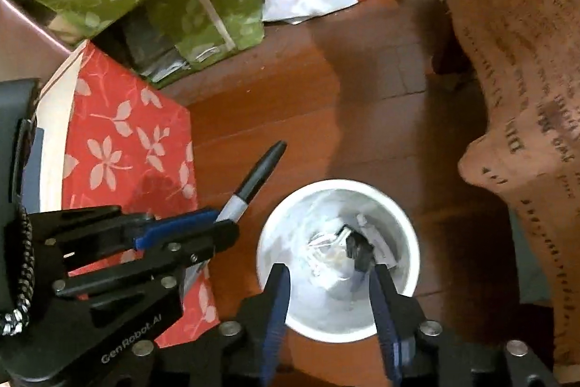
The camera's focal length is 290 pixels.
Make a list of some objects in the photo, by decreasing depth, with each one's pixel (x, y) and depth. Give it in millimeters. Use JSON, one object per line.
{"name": "white bucket", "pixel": [313, 313], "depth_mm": 375}
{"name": "red floral box", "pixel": [110, 137], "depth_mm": 341}

